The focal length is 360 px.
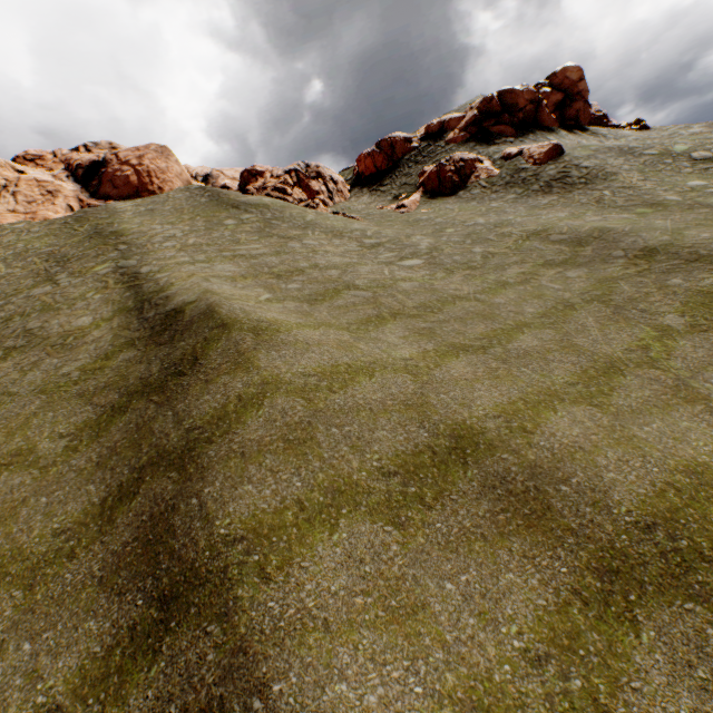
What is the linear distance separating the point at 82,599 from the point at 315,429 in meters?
4.88

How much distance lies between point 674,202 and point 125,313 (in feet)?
100

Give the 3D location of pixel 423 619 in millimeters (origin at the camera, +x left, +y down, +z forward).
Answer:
(-1003, 3920, 5305)

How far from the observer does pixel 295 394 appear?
28.2 ft

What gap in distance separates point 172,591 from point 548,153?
37338 mm

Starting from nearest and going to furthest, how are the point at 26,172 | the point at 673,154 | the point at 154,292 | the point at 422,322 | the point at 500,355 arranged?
the point at 500,355, the point at 422,322, the point at 154,292, the point at 673,154, the point at 26,172

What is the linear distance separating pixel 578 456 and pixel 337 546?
525cm

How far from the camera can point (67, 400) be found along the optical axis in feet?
35.2

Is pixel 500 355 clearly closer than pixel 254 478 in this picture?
No

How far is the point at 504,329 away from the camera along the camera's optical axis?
1265 cm

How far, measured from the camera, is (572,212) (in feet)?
76.4

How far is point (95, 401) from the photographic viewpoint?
34.8ft

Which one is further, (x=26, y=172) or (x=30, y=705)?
(x=26, y=172)

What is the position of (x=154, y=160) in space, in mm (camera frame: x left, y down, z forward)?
(19621, -18973, 34594)

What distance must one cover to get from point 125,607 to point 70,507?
323 centimetres

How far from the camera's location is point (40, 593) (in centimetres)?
633

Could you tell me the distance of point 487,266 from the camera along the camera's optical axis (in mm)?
18469

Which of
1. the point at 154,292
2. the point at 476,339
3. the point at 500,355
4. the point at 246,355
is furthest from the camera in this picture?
the point at 154,292

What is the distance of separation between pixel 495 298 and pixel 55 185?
38.7 meters

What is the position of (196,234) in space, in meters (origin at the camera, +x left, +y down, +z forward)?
(10.30, -7.86, 22.97)

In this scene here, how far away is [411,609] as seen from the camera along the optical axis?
212 inches

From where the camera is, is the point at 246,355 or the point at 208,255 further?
the point at 208,255

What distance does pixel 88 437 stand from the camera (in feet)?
31.0
